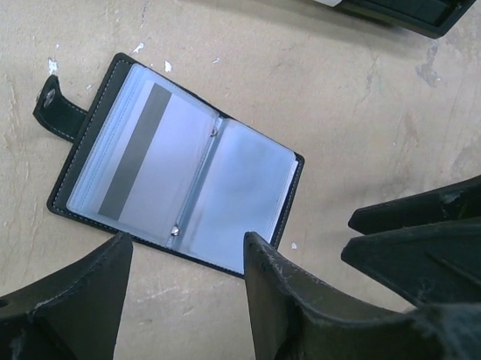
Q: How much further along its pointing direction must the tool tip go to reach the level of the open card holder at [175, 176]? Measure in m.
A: 0.066 m
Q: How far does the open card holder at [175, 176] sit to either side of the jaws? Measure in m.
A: left 0.010 m
